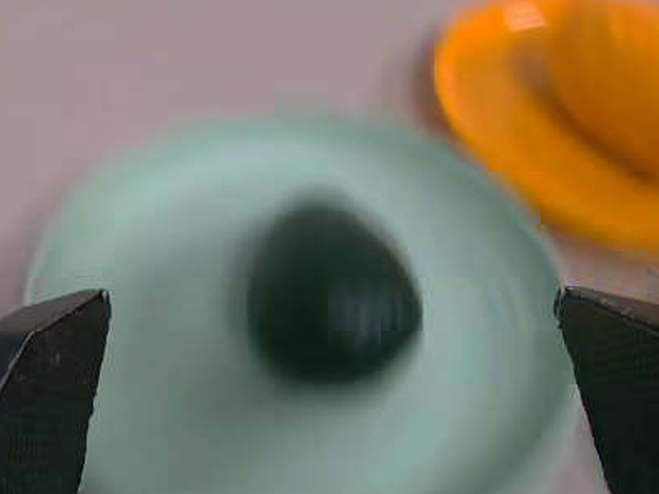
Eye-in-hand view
**Could you estimate how far point (398,483) is from the camera (millimeters)?**
208

**Give me the direct distance from point (490,426) to point (591,157). Answer in millimeters.**
149

**When you look at this picture and think about how far things are from the camera, which would you say is nearer, point (606,348) or point (490,426)?**
point (606,348)

**Point (591,157) and point (69,333): which is further from the camera?**
point (591,157)

**How long would a straight line from point (606,348) to point (398,483) be (millimeters)?**
133

